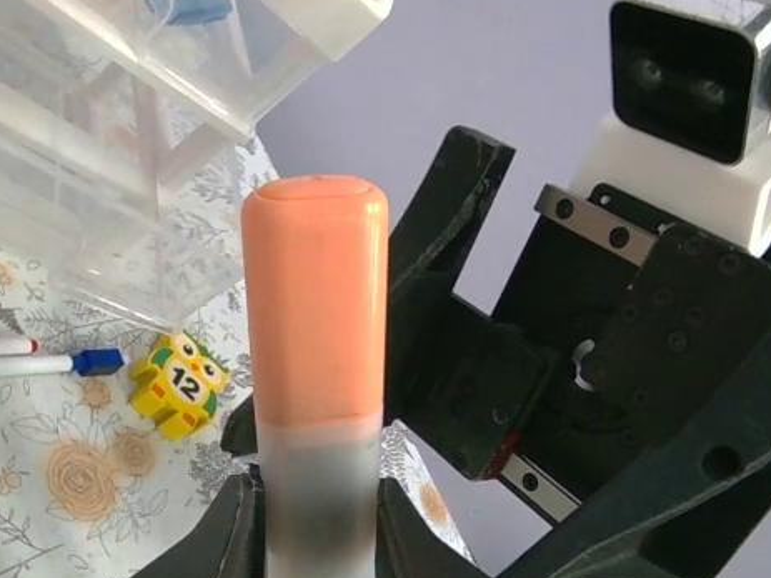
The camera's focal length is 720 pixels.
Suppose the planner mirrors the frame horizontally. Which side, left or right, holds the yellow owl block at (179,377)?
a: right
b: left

a

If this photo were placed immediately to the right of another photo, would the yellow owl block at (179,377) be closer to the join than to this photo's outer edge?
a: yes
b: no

a

